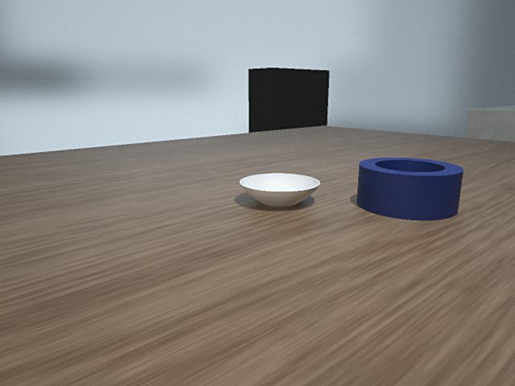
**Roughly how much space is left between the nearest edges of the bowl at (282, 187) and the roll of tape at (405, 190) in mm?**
45 millimetres

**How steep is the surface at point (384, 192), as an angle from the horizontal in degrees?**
90°

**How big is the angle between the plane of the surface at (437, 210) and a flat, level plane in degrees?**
90°

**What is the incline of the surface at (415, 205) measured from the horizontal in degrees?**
90°

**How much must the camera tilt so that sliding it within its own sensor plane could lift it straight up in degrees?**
15°

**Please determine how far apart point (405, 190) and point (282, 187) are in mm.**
161 millimetres

